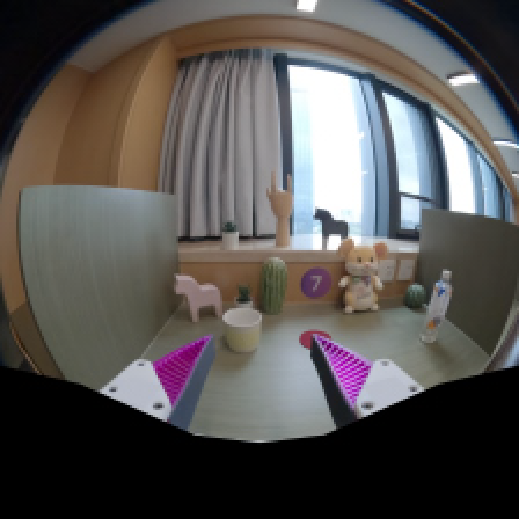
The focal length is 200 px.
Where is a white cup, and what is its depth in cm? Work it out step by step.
Location: (244, 330)
Opposite edges: (223, 330), (260, 330)
Size in the image = 260 - 223 = 37 px
Physical size ≈ 8.7 cm
Distance = focal length * physical size / size in the image = 200 * 8.7 / 37 = 47.0 cm
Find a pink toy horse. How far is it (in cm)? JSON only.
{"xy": [200, 295], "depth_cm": 59.3}
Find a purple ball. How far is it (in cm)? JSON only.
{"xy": [316, 283], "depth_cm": 72.3}
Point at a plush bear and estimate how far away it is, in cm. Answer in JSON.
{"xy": [364, 279], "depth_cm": 62.2}
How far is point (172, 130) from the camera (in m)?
0.90
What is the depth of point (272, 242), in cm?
91.0
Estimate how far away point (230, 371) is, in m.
0.40
